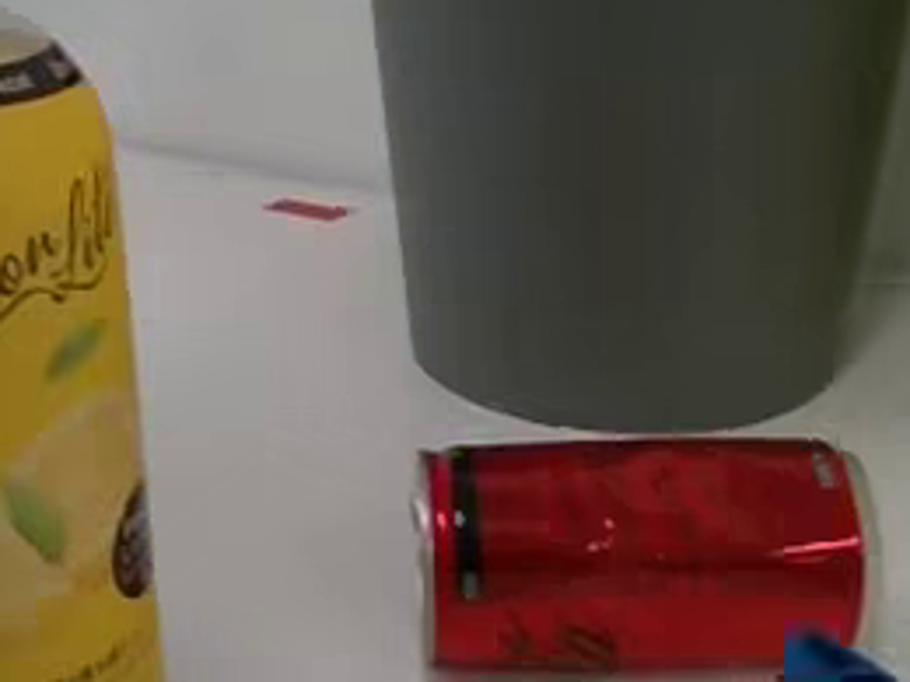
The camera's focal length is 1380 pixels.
In this image, is the can narrower than 0.1 m? Yes
quick check: the gray bin or the can closer to cam? The can
Tell me the actual length of the can. (in metres) 0.099 m
